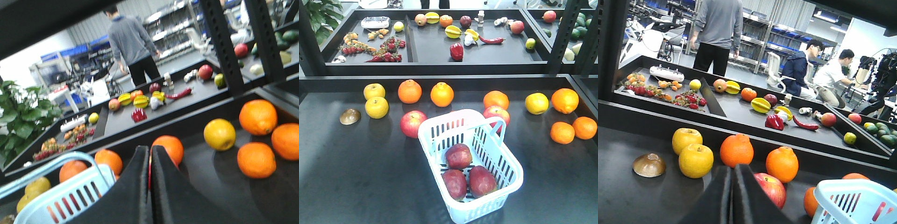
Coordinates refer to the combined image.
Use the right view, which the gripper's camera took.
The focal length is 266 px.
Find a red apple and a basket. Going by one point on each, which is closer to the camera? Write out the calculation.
Red apple: at (769, 188), depth ≈ 54.8 cm
Basket: at (846, 214), depth ≈ 39.4 cm
Compare the depths: 39.4 < 54.8
Closer to the camera: basket
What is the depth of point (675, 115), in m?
0.858
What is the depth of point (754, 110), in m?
1.341
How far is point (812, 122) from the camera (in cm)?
144.8
